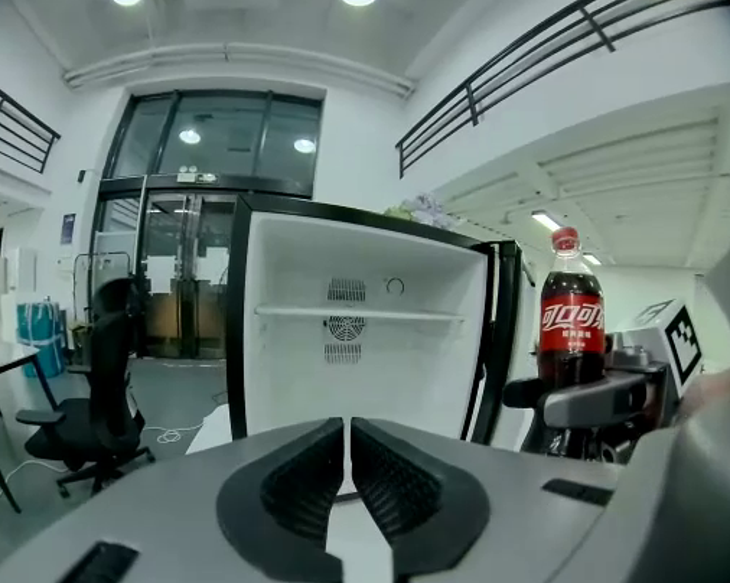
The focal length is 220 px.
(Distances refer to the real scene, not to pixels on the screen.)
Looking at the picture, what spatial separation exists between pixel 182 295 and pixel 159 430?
209.4cm

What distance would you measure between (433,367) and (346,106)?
418.8 centimetres

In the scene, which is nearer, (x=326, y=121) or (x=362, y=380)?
(x=362, y=380)

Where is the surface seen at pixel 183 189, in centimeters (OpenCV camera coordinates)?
(-263.4, -158.4, 248.5)

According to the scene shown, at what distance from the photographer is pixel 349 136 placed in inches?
122.17

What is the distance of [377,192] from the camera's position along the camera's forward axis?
3284 millimetres

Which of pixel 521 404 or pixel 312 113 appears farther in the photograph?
pixel 312 113

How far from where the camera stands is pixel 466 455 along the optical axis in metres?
0.060

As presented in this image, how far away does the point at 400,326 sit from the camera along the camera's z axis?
54.2 centimetres

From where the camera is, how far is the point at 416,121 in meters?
3.003

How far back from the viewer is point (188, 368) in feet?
7.475

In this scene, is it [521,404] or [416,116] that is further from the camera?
[416,116]

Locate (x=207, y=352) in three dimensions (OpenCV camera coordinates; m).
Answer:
(-2.323, 0.884, 2.658)

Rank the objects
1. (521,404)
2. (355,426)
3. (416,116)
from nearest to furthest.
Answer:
(355,426)
(521,404)
(416,116)

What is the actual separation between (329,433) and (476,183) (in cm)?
274.6

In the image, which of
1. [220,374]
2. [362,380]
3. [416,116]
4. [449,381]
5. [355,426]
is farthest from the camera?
[416,116]

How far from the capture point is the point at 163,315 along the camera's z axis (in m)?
2.432

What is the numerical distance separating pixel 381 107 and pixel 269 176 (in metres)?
2.309

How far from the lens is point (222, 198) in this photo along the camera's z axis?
107.27 inches

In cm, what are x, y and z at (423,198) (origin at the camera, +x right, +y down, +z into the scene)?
(12.1, -19.2, 43.2)

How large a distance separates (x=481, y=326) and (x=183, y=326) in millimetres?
3619

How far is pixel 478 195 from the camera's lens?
8.474 feet

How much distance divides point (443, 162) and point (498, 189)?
72.8cm
